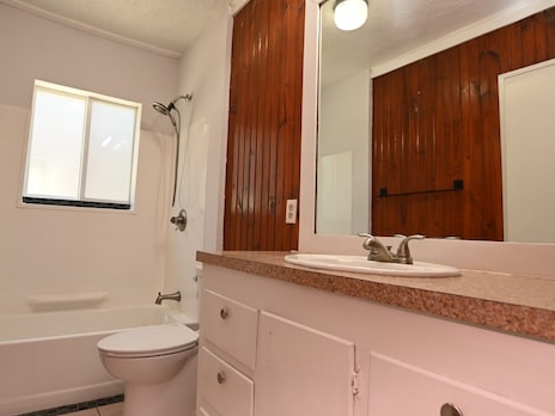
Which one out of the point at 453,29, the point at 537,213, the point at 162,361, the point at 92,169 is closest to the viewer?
the point at 537,213

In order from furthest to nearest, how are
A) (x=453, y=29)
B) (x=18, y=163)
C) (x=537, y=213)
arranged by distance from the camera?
(x=18, y=163) → (x=453, y=29) → (x=537, y=213)

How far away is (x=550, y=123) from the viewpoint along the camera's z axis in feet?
3.32

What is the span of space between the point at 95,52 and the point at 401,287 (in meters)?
2.91

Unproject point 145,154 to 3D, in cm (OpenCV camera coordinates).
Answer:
(-114, -46, 275)

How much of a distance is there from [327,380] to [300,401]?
0.36 feet

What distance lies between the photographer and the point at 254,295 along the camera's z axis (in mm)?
989

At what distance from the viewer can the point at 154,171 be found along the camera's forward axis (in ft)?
9.16

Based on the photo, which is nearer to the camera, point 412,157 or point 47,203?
point 412,157

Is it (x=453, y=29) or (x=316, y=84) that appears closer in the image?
(x=453, y=29)

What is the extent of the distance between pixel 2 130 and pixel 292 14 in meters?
2.08

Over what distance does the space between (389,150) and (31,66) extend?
2.53 meters

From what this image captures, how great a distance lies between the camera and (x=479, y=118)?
1.14m

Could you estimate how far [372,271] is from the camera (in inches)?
31.3

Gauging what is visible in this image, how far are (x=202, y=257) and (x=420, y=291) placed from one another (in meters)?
0.84

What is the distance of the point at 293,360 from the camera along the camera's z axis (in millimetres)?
830

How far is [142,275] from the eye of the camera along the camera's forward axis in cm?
268

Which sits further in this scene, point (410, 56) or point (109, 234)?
point (109, 234)

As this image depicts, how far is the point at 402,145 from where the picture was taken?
4.48 feet

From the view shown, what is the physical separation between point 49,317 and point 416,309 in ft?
8.17

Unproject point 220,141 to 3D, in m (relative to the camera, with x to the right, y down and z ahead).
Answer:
(-0.39, -0.44, 2.22)

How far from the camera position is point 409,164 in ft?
4.41

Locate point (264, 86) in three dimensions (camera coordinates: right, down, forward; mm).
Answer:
(-82, -691, 1919)
